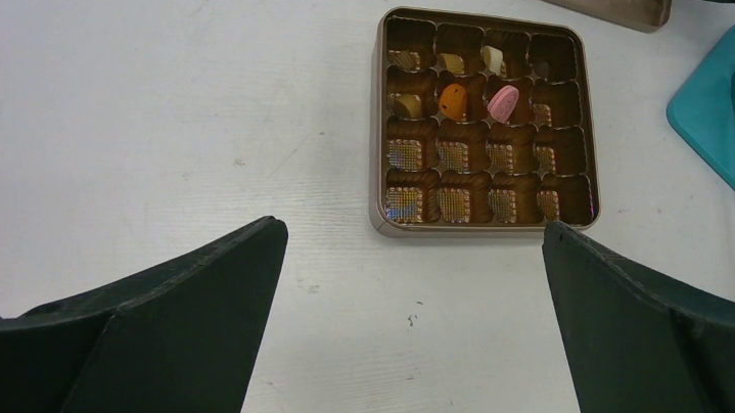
Question: Which side edge, right or left, would the teal plate at pixel [701, 117] leave the frame through if it took the shortest horizontal path out?
[A] left [B] right
Answer: B

Question: Suppose the pink cookie gets nudged to the right in the picture; would it end up more centred?
[A] no [B] yes
Answer: A

Question: Where would the pink cookie land, top or bottom, once the image is given a quarter-turn counterclockwise?
[A] top [B] bottom
Answer: A

